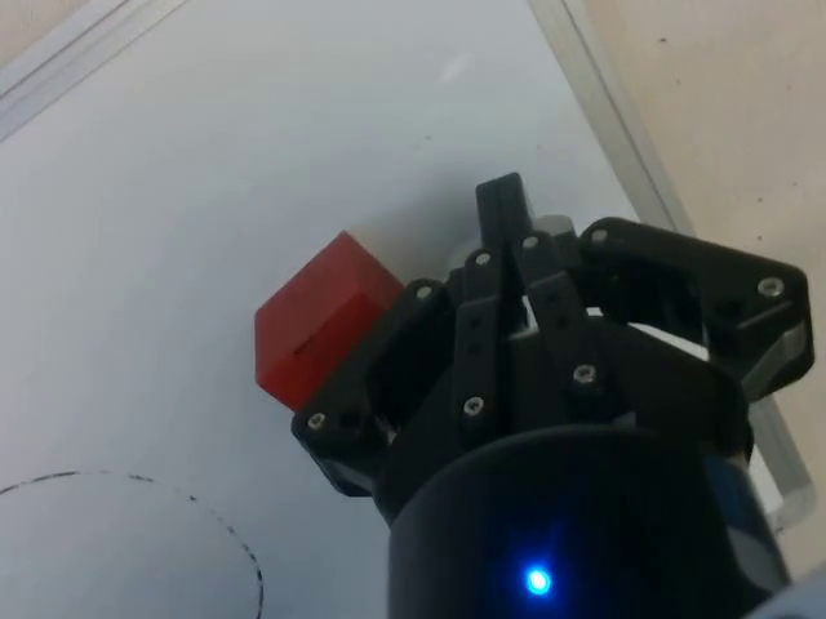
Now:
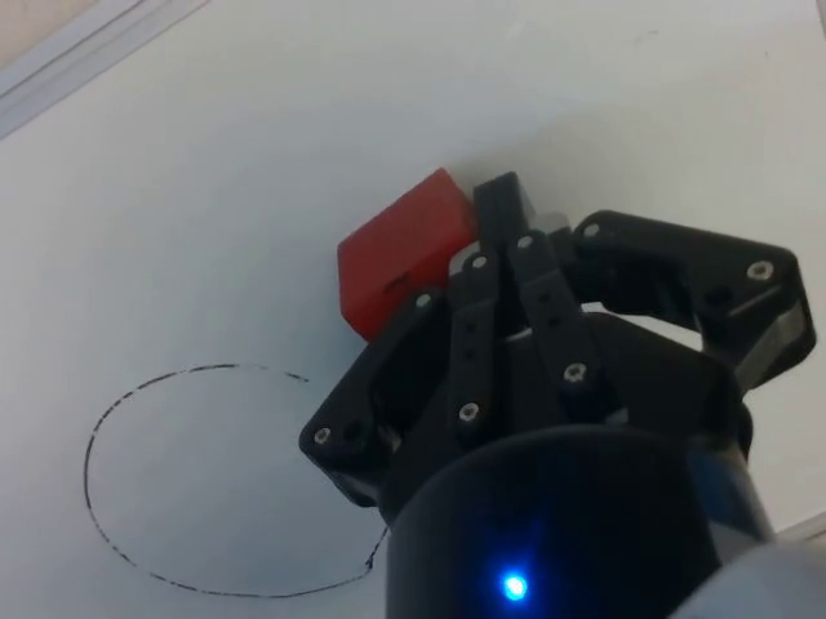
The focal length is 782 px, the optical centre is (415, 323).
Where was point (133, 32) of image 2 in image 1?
out of view
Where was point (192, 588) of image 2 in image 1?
out of view
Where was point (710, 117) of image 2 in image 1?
hidden
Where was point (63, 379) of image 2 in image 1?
out of view
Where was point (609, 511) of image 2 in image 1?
on the gripper
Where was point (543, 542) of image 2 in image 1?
on the gripper
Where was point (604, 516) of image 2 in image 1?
on the gripper
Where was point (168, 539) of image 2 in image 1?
out of view
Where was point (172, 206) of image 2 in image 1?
out of view
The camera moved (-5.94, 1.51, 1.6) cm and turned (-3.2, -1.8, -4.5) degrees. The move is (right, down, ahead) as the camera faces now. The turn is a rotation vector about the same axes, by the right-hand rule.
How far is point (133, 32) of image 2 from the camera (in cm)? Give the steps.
Match in image 1: out of view, so can't triangulate
Depth: about 24.4 cm
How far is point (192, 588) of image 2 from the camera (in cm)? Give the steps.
Match in image 1: out of view, so can't triangulate
Depth: about 38.8 cm
